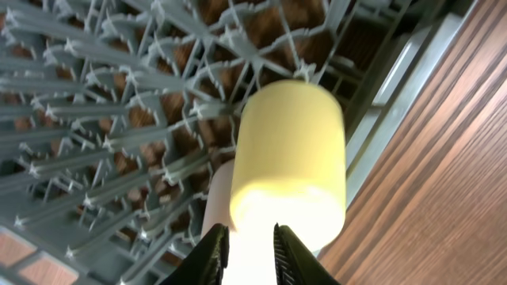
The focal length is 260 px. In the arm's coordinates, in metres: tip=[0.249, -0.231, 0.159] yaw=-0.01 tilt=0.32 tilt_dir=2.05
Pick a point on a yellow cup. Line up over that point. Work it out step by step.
Yellow cup: at (287, 192)
Spot straight below the gripper: (264, 193)
Error right in the image ≈ 0.013 m
Error up in the image ≈ 0.001 m
Image right, in the arm's axes = (cos(yaw), sin(yaw)) = (cos(-0.01), sin(-0.01)) = (1.000, -0.010)
Image up, in the arm's axes = (-sin(yaw), cos(yaw)) = (0.010, 1.000)
Move = error right × image right + error up × image up = 0.013 × (1.000, -0.010) + 0.001 × (0.010, 1.000) = (0.013, 0.001) m
Target = tip + move = (0.249, -0.231) + (0.013, 0.001) = (0.262, -0.230) m
Distance to move = √(0.013² + 0.001²) = 0.013 m
Lined up already (within 0.02 m)? 0.013 < 0.02, so yes
